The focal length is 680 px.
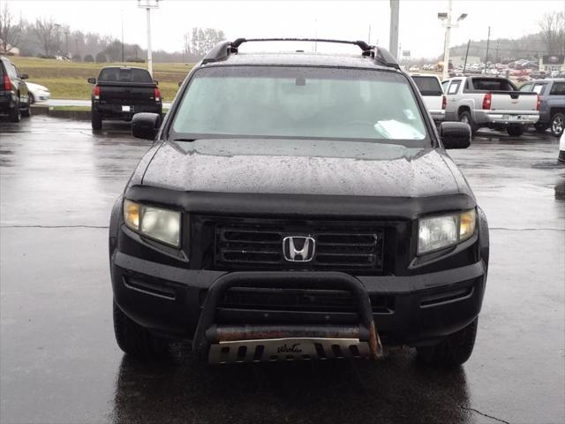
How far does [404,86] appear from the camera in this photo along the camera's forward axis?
4.73m

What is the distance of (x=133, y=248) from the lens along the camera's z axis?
321 centimetres

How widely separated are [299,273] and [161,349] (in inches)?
52.7

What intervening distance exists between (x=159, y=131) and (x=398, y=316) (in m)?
2.16

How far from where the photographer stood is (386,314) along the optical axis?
9.93ft

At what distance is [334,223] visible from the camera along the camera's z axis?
120 inches

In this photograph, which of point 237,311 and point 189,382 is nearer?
point 237,311

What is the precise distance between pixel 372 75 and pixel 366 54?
68 centimetres

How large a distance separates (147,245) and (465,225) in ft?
5.01

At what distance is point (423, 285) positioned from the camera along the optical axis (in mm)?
3062

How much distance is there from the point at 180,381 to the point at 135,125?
6.77ft

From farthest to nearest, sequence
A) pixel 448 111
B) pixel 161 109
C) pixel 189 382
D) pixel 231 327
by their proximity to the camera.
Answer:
pixel 448 111 → pixel 161 109 → pixel 189 382 → pixel 231 327

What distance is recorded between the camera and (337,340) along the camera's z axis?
2877 mm

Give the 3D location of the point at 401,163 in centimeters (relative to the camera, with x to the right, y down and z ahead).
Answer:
(63, -25, 358)

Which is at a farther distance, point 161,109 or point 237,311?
point 161,109

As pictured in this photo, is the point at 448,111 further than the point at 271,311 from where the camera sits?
Yes

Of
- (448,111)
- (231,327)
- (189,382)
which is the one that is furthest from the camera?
(448,111)

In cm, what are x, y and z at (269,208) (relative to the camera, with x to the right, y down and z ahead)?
(-6, -1, 302)

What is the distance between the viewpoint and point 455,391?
11.8 feet

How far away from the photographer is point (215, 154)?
144 inches

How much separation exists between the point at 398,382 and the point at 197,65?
268 cm

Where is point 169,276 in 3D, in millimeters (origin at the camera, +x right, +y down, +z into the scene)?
(-513, 290, 3062)

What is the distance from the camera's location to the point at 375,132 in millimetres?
4273
